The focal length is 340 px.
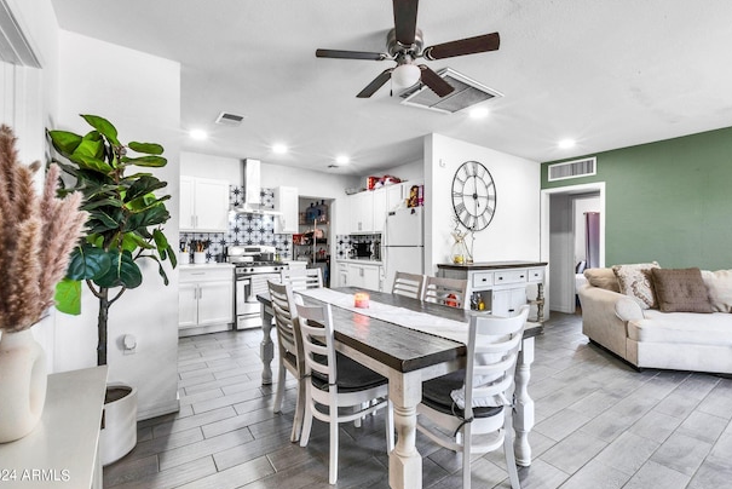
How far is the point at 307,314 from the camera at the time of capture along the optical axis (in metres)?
1.79

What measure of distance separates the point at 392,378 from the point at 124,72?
8.64 ft

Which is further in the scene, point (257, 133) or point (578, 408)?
point (257, 133)

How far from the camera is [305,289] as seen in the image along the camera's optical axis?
127 inches

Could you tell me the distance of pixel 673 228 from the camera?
421 cm

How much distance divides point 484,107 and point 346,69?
152 centimetres

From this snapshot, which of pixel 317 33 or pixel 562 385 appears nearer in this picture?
pixel 317 33

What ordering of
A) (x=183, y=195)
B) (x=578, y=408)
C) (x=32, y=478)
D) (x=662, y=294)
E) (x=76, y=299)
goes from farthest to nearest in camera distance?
1. (x=183, y=195)
2. (x=662, y=294)
3. (x=578, y=408)
4. (x=76, y=299)
5. (x=32, y=478)

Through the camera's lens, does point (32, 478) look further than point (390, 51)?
No

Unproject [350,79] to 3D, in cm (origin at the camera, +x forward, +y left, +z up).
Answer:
(271, 12, 134)

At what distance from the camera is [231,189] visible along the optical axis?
5244mm

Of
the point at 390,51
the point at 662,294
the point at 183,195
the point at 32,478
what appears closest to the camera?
the point at 32,478

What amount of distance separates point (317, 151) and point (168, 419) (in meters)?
3.60

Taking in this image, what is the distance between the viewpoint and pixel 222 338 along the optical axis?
4.28 metres

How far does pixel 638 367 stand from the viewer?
3149 mm

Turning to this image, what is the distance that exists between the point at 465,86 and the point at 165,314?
2.92m

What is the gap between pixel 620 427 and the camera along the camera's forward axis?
2.23m

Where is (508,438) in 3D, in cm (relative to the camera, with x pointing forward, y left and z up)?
(166, -70, -95)

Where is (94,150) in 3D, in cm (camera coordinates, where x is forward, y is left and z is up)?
(178, 141, 49)

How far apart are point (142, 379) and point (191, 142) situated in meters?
3.10

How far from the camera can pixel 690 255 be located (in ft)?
13.5

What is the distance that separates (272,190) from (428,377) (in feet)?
15.5

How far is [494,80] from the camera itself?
2.74m
